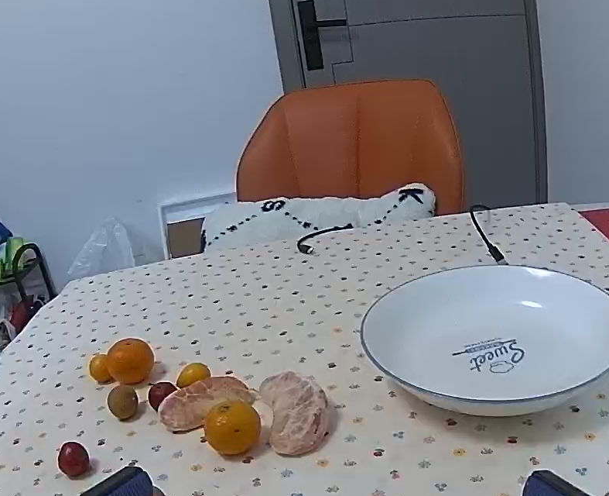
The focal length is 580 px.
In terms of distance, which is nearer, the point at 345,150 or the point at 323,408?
the point at 323,408

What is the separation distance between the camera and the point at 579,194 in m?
1.723

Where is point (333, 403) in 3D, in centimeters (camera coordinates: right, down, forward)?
(2.1, 11.6, 42.2)

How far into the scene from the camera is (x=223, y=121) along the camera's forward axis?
1.947 meters

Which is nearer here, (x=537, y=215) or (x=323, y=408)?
(x=323, y=408)

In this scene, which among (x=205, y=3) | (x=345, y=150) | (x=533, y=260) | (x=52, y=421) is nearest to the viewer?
(x=52, y=421)

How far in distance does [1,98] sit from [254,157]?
1.267 m

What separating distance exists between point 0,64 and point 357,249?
176.7cm

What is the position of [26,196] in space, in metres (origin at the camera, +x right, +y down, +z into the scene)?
(-1.045, -0.222, 2.004)

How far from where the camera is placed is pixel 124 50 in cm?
185.2

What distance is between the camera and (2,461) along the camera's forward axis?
1.353 feet

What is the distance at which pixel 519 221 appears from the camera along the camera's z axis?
2.367ft

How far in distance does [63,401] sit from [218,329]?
6.66 inches

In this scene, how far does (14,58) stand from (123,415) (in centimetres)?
185.9

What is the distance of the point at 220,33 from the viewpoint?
1847 millimetres

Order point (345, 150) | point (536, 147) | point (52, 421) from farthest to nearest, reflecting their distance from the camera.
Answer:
point (536, 147) → point (345, 150) → point (52, 421)

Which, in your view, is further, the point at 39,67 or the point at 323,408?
the point at 39,67

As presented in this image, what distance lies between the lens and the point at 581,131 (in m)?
1.635

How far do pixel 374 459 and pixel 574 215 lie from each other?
50.3 cm

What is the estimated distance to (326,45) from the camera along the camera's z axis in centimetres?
185.4

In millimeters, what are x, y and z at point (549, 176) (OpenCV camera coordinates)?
(879, -281, 1956)

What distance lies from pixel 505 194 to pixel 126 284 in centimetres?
163.8

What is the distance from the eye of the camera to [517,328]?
46.3 cm
